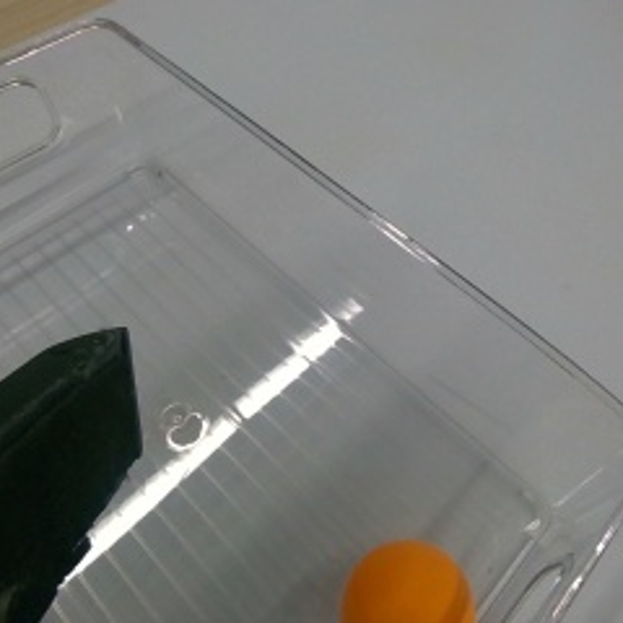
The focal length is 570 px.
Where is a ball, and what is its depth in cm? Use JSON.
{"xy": [408, 585], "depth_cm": 16.6}
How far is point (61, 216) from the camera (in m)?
0.27
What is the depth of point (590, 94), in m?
0.35
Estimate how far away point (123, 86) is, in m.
0.32
